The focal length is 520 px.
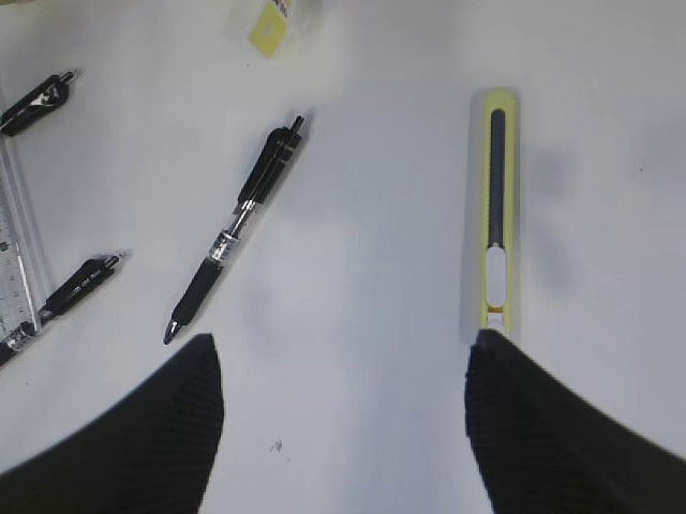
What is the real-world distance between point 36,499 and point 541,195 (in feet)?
0.772

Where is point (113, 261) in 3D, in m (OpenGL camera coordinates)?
(-0.135, -0.015, -0.308)

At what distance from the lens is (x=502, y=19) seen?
0.256 metres

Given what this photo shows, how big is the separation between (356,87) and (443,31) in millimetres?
51

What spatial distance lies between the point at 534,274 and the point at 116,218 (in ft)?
0.776

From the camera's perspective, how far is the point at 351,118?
0.906 feet

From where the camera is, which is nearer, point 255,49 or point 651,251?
point 651,251

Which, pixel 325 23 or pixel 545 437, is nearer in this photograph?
pixel 545 437

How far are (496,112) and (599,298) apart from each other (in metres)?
0.099

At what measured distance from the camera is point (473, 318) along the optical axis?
0.853ft

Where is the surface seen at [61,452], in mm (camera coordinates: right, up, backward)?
(-39, -30, -74)

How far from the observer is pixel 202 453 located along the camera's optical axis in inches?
4.12

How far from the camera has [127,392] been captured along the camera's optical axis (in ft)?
1.029

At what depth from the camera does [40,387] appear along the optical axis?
33.0 cm

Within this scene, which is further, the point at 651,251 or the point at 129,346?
the point at 129,346

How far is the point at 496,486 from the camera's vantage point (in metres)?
0.102

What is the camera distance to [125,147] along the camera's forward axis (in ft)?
1.025
